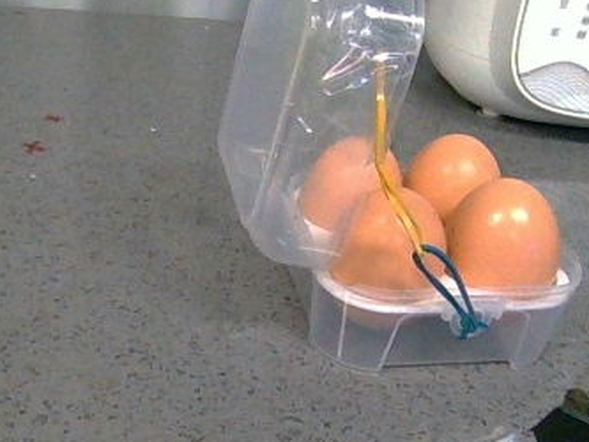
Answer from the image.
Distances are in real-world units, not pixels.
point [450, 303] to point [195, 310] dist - 9.9 centimeters
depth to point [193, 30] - 69.9 centimeters
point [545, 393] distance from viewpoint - 27.0 centimeters
